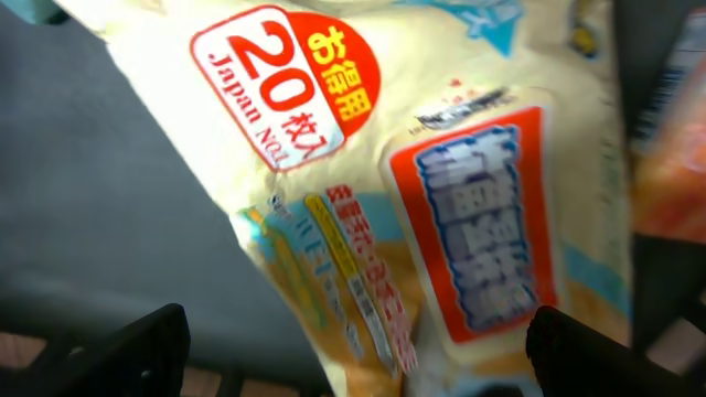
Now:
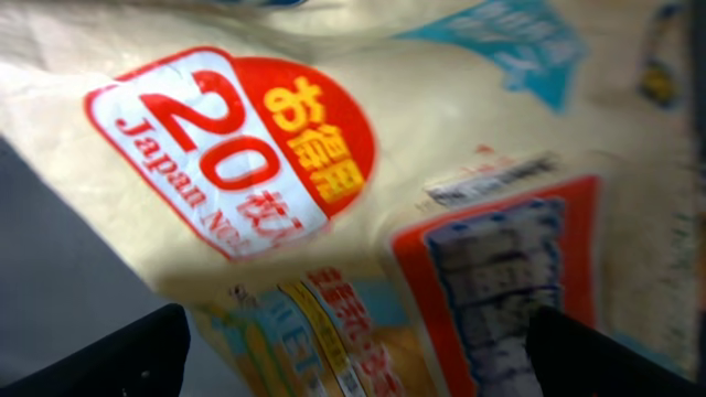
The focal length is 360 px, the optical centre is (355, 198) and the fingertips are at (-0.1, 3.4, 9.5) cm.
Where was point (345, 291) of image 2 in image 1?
[354, 208]
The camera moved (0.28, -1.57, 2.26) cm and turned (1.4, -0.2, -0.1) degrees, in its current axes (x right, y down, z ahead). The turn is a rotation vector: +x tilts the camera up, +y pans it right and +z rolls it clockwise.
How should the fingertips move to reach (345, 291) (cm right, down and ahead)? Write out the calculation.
In image 1: (354, 208)
Lens distortion: small
Without the rotation = (354, 208) rotated by (-1.4, 0.2, 0.1) degrees = (355, 217)
Disparity in y = 217 - 291 = -74 px
Pixels from centre = 217 - 198 = 19 px
Depth = (focal length * move down - pixels from centre * move ahead) / disparity = (360 * (-1.57) - 19 * 2.26) / (-74) = (-565.2 - 42.94) / (-74) = -608.14 / (-74) = 8.2 cm
Right of the camera = (x - centre x) * depth / focal length = (345 - 355) * 8.2 / 360 = -0.2 cm
Down from the camera = (y - centre y) * depth / focal length = (291 - 198) * 8.2 / 360 = 2.1 cm
From the fingertips = (right, down, depth) - fingertips = (-0.2, 2.1, 8.2) - (-0.1, 3.4, 9.5) = (-0.1, -1.3, -1.3) cm
Between the fingers? maybe
